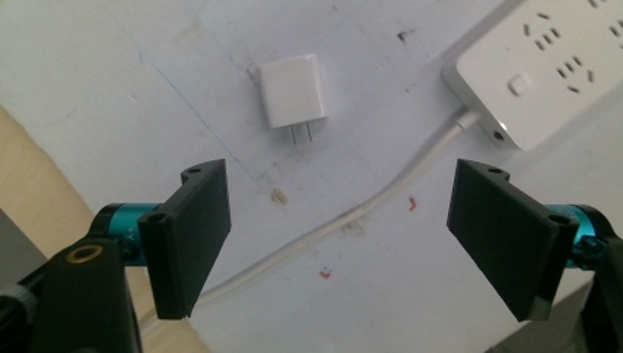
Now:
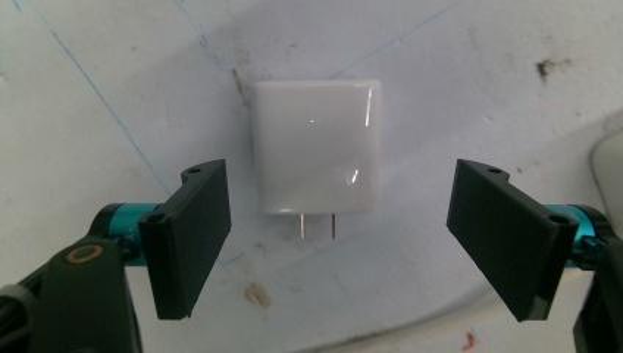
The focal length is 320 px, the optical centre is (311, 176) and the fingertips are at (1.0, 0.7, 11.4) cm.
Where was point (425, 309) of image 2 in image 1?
[379, 186]
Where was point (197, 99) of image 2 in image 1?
[231, 88]
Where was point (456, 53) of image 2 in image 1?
[355, 38]
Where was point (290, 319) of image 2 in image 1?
[300, 209]
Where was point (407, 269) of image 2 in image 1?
[362, 162]
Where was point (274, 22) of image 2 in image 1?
[263, 42]
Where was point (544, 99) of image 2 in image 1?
[407, 51]
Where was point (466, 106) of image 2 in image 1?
[369, 63]
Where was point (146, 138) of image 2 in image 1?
[206, 114]
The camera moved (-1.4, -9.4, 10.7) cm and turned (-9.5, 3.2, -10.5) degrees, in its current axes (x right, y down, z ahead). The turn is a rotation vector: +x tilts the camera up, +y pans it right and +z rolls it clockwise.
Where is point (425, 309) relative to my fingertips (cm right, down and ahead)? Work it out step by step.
In image 1: (379, 186)
Lens distortion: small
Without the rotation = (379, 186) rotated by (9.5, -3.2, 10.5) degrees = (363, 144)
Parallax in y = 144 - 309 = -165 px
Pixels from centre = 144 - 176 = -32 px
Depth = (focal length * move down - pixels from centre * move ahead) / parallax = (320 * (-9.4) - (-32) * 10.7) / (-165) = (-3008 - (-342.4)) / (-165) = -2665.6 / (-165) = 16.2 cm
Right of the camera = (x - centre x) * depth / focal length = (425 - 311) * 16.2 / 320 = 5.8 cm
Down from the camera = (y - centre y) * depth / focal length = (309 - 176) * 16.2 / 320 = 6.7 cm
From the fingertips = (right, down, depth) - fingertips = (5.8, 6.7, 16.2) - (1.0, 0.7, 11.4) = (4.8, 6.0, 4.8) cm
Is that point where the fingertips would close? no
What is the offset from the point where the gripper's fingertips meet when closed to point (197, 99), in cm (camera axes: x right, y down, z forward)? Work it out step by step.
In image 1: (231, 88)
Lens distortion: small
Without the rotation = (231, 88) rotated by (9.5, -3.2, 10.5) degrees = (230, 10)
Parallax in y = 10 - 99 = -89 px
Pixels from centre = 10 - 176 = -166 px
Depth = (focal length * move down - pixels from centre * move ahead) / parallax = (320 * (-9.4) - (-166) * 10.7) / (-89) = (-3008 - (-1776.2)) / (-89) = -1231.8 / (-89) = 13.8 cm
Right of the camera = (x - centre x) * depth / focal length = (197 - 311) * 13.8 / 320 = -4.9 cm
Down from the camera = (y - centre y) * depth / focal length = (99 - 176) * 13.8 / 320 = -3.3 cm
From the fingertips = (right, down, depth) - fingertips = (-4.9, -3.3, 13.8) - (1.0, 0.7, 11.4) = (-5.9, -4.0, 2.4) cm
Is that point where the fingertips would close? no
